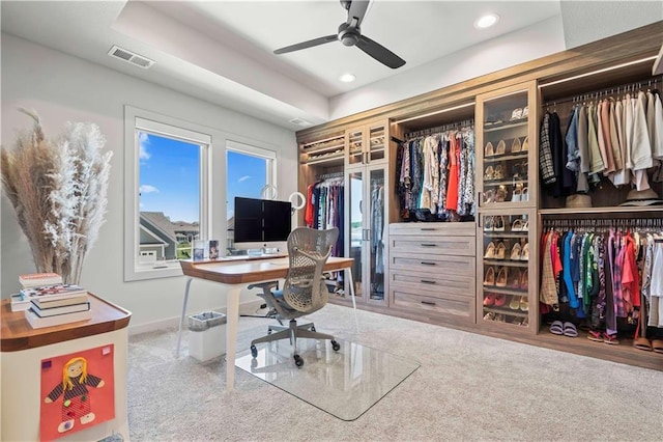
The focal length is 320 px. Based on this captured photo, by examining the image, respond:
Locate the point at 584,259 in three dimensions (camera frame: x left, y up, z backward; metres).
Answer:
(-2.17, -0.33, -2.71)

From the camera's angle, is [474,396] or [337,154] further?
[337,154]

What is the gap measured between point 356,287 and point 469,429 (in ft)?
8.76

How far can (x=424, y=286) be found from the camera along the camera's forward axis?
140 inches

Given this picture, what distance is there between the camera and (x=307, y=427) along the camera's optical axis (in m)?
1.66

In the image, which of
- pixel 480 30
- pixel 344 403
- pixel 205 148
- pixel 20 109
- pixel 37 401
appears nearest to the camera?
pixel 37 401

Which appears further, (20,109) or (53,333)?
(20,109)

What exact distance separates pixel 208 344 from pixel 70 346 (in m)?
1.28

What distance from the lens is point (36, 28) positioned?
2.38 meters

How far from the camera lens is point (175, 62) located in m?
2.84

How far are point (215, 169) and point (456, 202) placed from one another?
2.82 meters

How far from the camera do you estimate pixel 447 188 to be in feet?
11.7

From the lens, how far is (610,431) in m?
1.64

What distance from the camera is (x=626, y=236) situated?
262 cm

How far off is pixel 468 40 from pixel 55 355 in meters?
3.82

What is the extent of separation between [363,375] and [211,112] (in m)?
3.27

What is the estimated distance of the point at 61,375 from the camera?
4.02 feet

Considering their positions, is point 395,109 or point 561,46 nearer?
point 561,46

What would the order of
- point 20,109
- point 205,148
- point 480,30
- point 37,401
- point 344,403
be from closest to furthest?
1. point 37,401
2. point 344,403
3. point 20,109
4. point 480,30
5. point 205,148

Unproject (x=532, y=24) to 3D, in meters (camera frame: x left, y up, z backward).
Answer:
(-1.81, 1.76, -2.84)

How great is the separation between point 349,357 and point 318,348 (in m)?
0.32

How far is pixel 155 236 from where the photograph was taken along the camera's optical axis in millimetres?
3451

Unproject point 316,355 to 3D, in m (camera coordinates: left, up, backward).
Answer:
(0.12, -1.10, -2.58)
